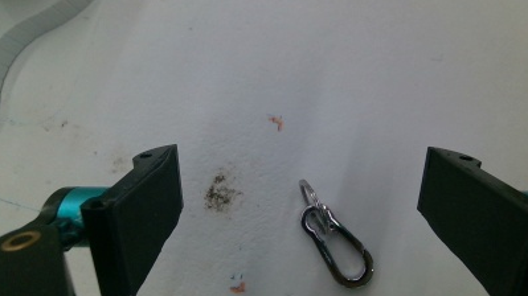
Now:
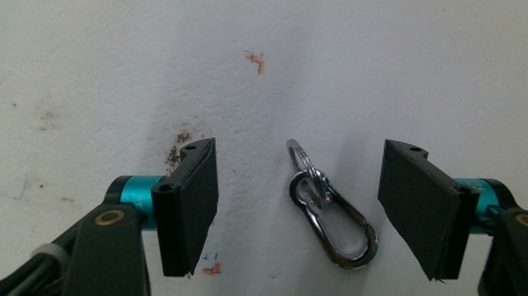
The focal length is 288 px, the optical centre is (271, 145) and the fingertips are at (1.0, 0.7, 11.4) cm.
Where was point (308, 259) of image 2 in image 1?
[318, 280]
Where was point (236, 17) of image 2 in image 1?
[262, 91]
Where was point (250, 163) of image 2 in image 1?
[271, 199]
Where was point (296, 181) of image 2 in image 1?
[306, 213]
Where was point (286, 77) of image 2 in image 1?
[299, 133]
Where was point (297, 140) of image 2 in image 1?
[306, 180]
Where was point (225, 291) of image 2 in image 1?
out of view
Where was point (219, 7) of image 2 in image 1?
[249, 83]
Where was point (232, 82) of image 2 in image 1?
[258, 137]
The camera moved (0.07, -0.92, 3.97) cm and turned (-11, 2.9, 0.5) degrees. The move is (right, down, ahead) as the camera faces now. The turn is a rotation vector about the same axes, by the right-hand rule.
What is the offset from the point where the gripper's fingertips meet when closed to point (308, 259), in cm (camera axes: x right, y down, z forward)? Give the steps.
Same point in image 1: (318, 280)
Lens distortion: small
With the camera's turn undone = (318, 280) rotated by (11, -2.9, -0.5) degrees = (301, 216)
Disparity in y = 216 - 259 = -43 px
Pixels from centre = 216 - 145 = 71 px
Depth = (focal length * move down - pixels from centre * move ahead) / disparity = (288 * (-0.92) - 71 * 3.97) / (-43) = (-264.96 - 281.87) / (-43) = -546.83 / (-43) = 12.7 cm
Right of the camera = (x - centre x) * depth / focal length = (308 - 271) * 12.7 / 288 = 1.6 cm
Down from the camera = (y - centre y) * depth / focal length = (259 - 145) * 12.7 / 288 = 5.0 cm
From the fingertips = (right, down, depth) - fingertips = (1.6, 5.0, 12.7) - (1.0, 0.7, 11.4) = (0.6, 4.3, 1.3) cm
If I closed now, would that point be between the fingertips? no
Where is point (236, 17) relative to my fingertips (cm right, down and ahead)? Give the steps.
Same point in image 1: (262, 91)
Lens distortion: small
With the camera's turn undone = (262, 91) rotated by (11, -2.9, -0.5) degrees = (246, 31)
Disparity in y = 31 - 17 = 14 px
Pixels from centre = 31 - 145 = -114 px
Depth = (focal length * move down - pixels from centre * move ahead) / disparity = (288 * (-0.92) - (-114) * 3.97) / 14 = (-264.96 - (-452.58)) / 14 = 187.62 / 14 = 13.4 cm
Right of the camera = (x - centre x) * depth / focal length = (236 - 271) * 13.4 / 288 = -1.6 cm
Down from the camera = (y - centre y) * depth / focal length = (17 - 145) * 13.4 / 288 = -6.0 cm
From the fingertips = (right, down, depth) - fingertips = (-1.6, -6.0, 13.4) - (1.0, 0.7, 11.4) = (-2.6, -6.7, 2.0) cm
If I closed now, would that point be between the fingertips? no
